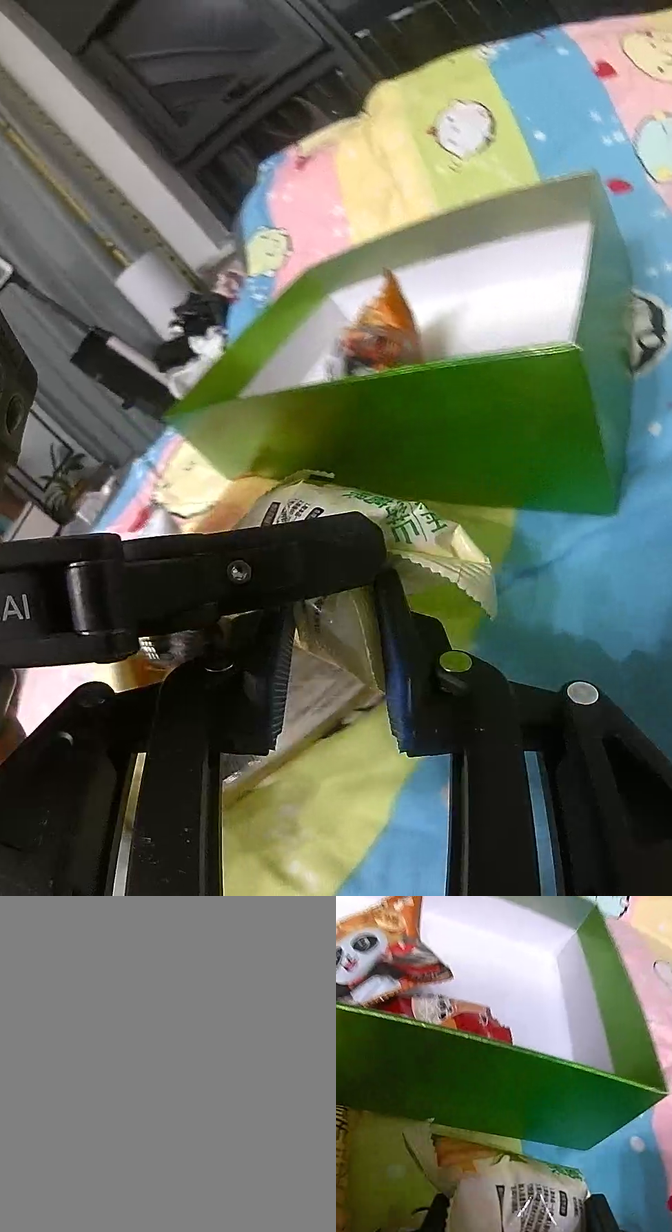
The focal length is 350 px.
What depth would a depth sensor at the camera report for the panda snack bag at pixel (376, 955)? Give it in centimetres. Number only.
16.3
The pale snack packet at pixel (524, 1206) further away than the red snack bag at pixel (462, 1012)?
no
Which is the more faraway one, the green box at pixel (410, 1075) or the spot at pixel (415, 942)?
spot at pixel (415, 942)
How far is the spot at pixel (352, 1203) from me, looking through this camera? Give it in centimetres. Number only.
13.9
